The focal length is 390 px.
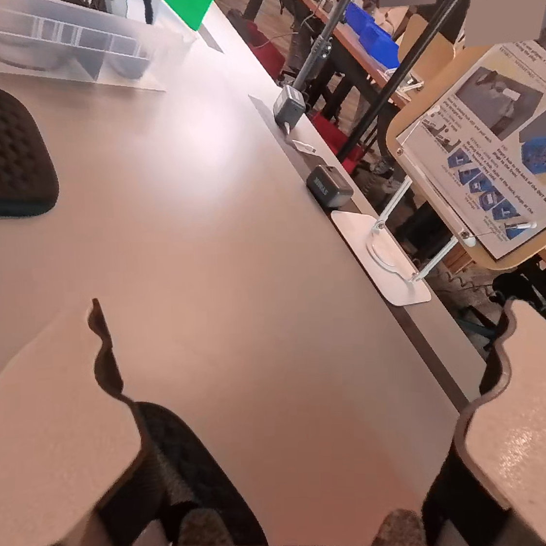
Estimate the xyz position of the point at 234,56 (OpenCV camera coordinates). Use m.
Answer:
(-0.087, -0.532, 1.047)

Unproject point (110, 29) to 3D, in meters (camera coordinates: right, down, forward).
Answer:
(-0.205, -0.311, 0.561)

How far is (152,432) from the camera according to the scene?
30.3 cm

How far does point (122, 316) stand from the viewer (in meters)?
0.382

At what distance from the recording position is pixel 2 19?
1.567ft

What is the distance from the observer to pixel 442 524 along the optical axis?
0.379 metres

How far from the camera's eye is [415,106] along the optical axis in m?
0.689

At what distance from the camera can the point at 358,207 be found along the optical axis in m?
0.854

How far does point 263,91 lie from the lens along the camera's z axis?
988 millimetres

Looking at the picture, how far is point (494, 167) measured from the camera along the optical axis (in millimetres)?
586

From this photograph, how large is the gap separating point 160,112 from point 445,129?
1.503 ft

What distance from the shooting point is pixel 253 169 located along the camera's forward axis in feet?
2.317

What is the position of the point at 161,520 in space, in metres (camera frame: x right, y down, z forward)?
(-0.076, 0.173, 0.264)
